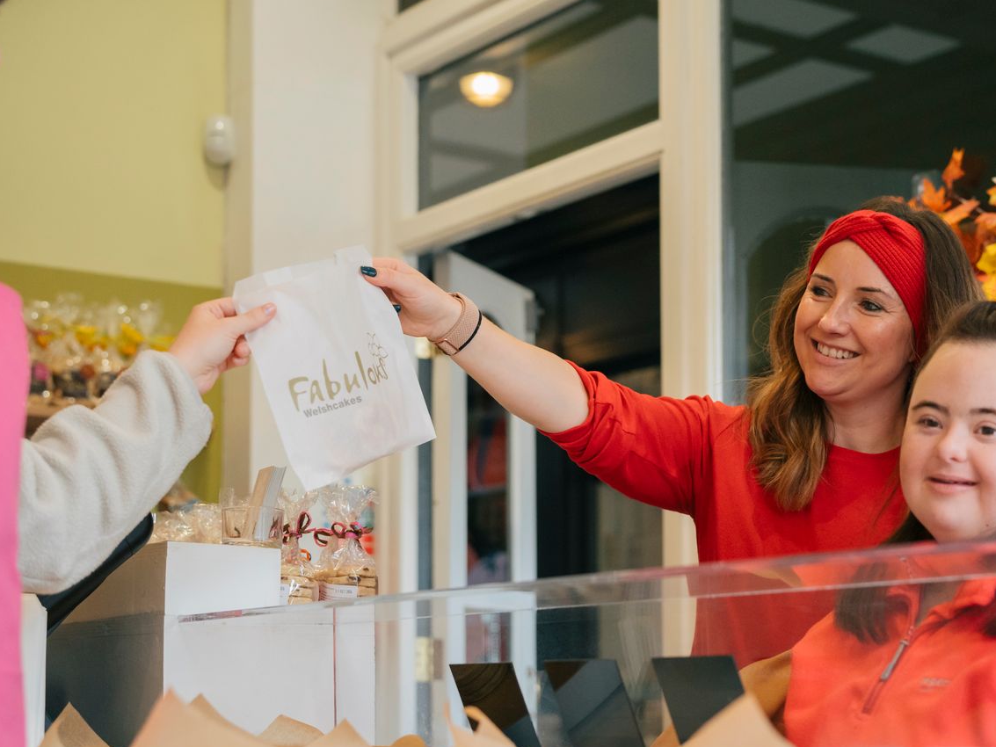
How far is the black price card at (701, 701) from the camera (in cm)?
105.7
